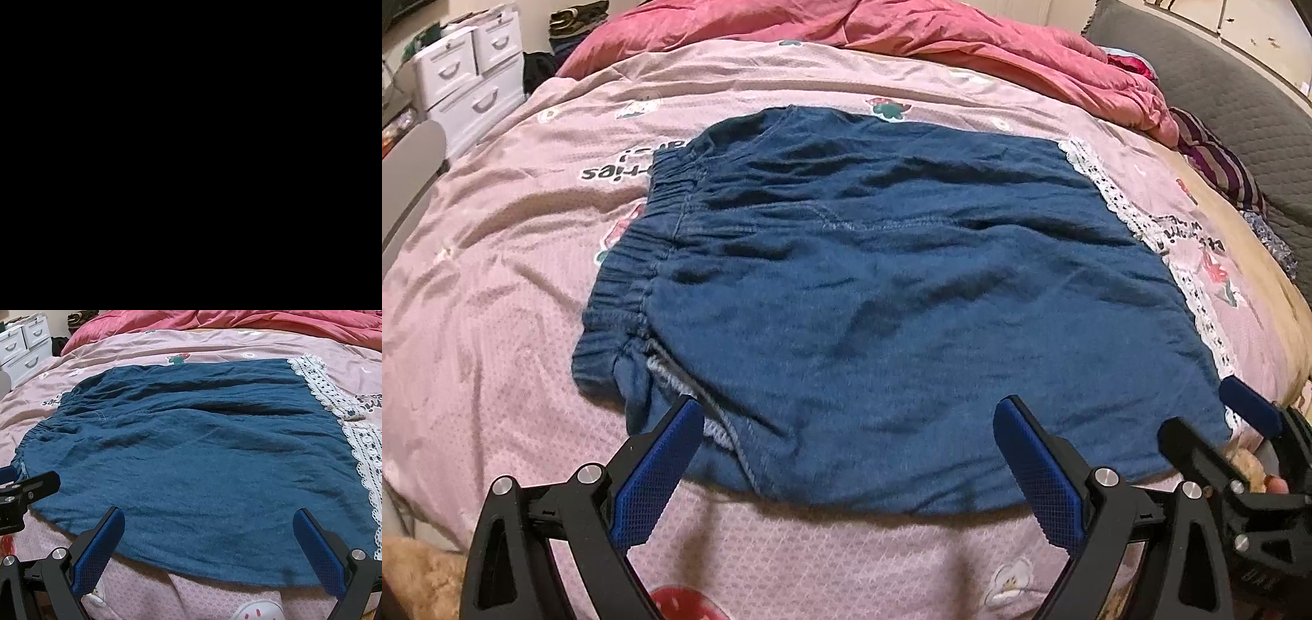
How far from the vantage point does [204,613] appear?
4.63 inches

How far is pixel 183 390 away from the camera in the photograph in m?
0.311

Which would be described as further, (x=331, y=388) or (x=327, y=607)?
(x=331, y=388)

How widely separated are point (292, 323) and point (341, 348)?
27.7cm

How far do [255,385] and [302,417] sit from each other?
11.5 cm

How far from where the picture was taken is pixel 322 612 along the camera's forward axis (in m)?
0.106

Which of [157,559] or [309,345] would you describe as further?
[309,345]

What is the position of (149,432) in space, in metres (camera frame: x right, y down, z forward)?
(-0.046, -0.035, 0.226)

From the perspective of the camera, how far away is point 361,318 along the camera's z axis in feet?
1.746

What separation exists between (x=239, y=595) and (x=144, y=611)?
0.072m

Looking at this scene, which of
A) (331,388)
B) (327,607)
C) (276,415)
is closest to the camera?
(327,607)

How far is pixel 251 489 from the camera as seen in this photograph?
166mm

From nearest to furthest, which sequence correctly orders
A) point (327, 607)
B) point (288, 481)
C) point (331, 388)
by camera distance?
1. point (327, 607)
2. point (288, 481)
3. point (331, 388)

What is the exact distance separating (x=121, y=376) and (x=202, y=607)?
1.205 feet

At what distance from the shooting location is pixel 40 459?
214 millimetres

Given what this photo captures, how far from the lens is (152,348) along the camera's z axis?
0.478 meters

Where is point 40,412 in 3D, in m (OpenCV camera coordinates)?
(-0.332, -0.106, 0.356)

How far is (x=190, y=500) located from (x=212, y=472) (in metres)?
0.034

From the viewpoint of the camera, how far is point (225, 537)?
14.4 cm

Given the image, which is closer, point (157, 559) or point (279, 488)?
point (157, 559)

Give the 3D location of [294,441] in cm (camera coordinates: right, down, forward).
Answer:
(10.4, -2.3, 19.0)

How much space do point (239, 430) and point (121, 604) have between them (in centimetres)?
19.7

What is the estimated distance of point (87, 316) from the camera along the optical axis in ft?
5.359
